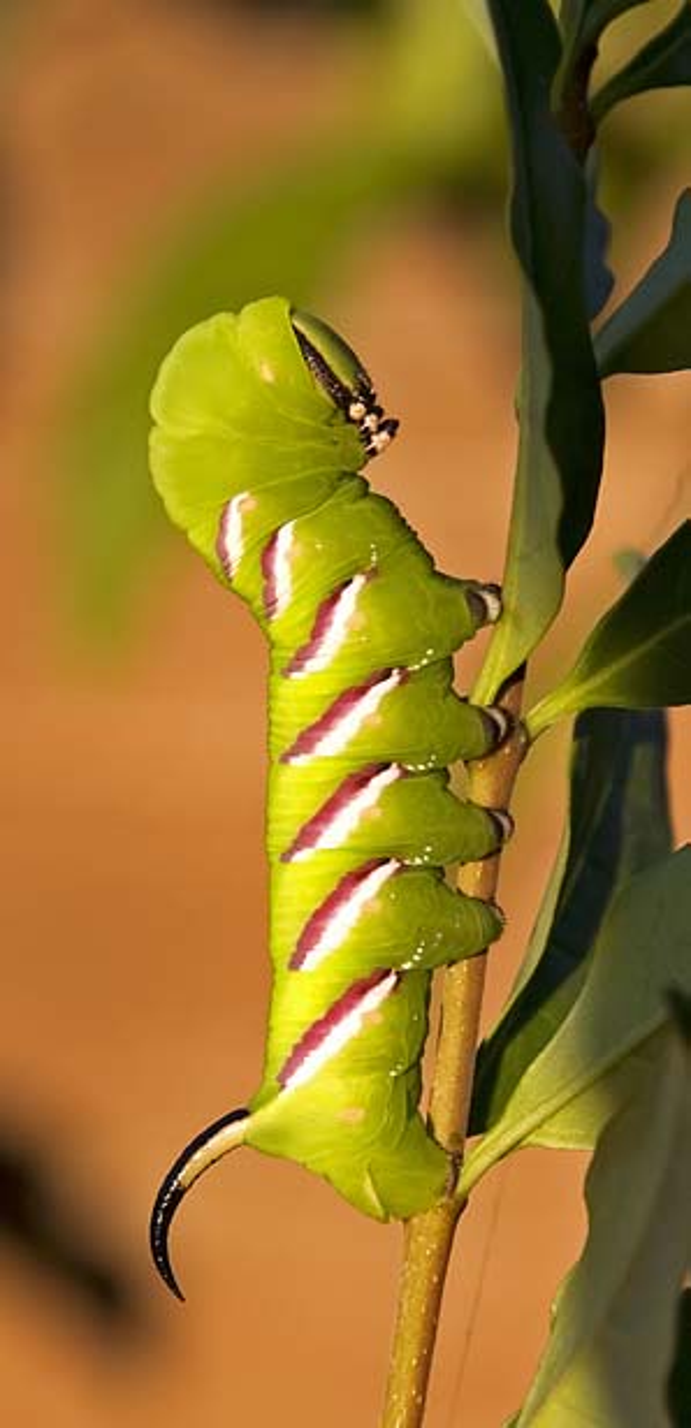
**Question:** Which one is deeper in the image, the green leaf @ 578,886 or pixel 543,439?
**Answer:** green leaf @ 578,886

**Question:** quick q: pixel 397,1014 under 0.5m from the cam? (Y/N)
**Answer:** Y

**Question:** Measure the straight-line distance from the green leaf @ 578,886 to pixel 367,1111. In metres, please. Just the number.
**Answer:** 0.024

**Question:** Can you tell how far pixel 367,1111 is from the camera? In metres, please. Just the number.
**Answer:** 0.261

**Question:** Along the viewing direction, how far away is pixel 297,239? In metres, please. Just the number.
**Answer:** 0.199

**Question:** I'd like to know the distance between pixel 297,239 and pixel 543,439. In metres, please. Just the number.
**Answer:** 0.024

